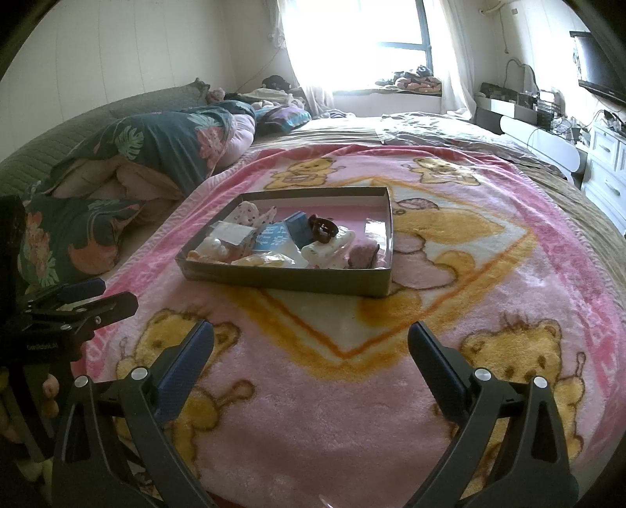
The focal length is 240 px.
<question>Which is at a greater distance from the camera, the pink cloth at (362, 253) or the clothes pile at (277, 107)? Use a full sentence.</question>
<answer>From the camera's viewpoint, the farther of the pink cloth at (362, 253) and the clothes pile at (277, 107) is the clothes pile.</answer>
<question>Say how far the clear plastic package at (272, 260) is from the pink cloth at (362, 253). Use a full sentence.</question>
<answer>The distance of the clear plastic package at (272, 260) from the pink cloth at (362, 253) is about 110 mm.</answer>
